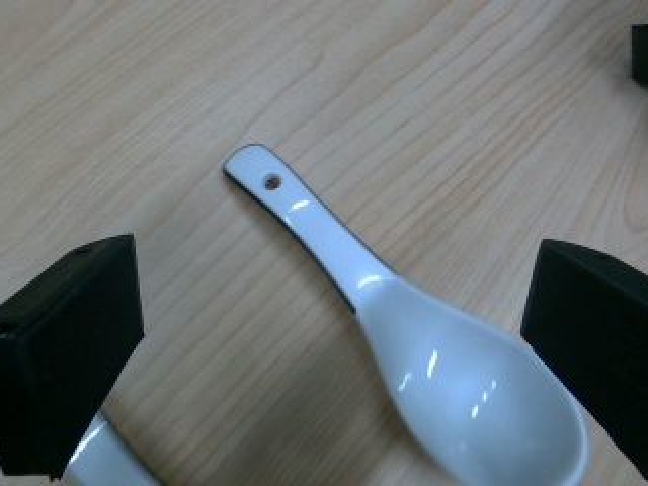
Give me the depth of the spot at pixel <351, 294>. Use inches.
5.2 inches
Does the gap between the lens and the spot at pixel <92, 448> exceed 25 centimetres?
no
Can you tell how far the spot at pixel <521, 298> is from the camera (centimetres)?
15.4 centimetres
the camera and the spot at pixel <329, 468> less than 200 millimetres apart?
yes
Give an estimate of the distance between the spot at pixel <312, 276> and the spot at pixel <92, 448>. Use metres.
0.080 metres
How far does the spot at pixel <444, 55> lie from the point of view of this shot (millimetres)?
184 millimetres
